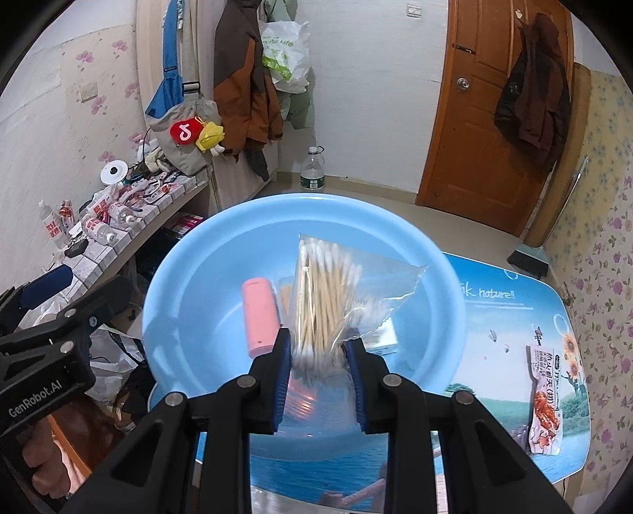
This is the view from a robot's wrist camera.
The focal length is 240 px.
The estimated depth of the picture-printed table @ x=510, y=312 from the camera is 10.6 in.
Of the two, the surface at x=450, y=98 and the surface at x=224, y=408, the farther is the surface at x=450, y=98.
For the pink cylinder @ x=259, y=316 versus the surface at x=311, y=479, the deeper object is the pink cylinder @ x=259, y=316.
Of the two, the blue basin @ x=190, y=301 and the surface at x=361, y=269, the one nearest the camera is the surface at x=361, y=269.
